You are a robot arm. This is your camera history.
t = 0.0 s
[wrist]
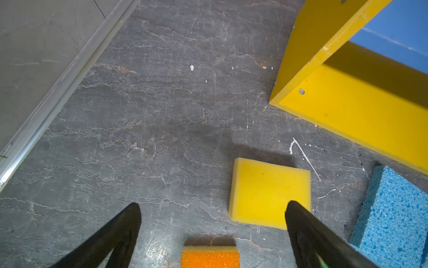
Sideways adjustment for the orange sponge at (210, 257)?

Left: 3 mm

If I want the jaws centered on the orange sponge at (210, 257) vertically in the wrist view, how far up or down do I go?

Down: 117 mm

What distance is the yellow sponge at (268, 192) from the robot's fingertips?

120 mm

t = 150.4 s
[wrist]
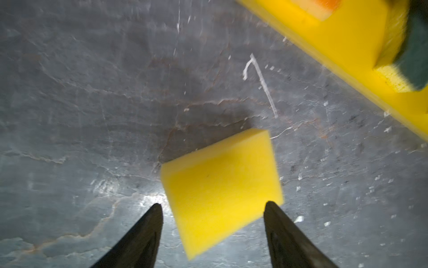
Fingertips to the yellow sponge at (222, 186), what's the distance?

25 mm

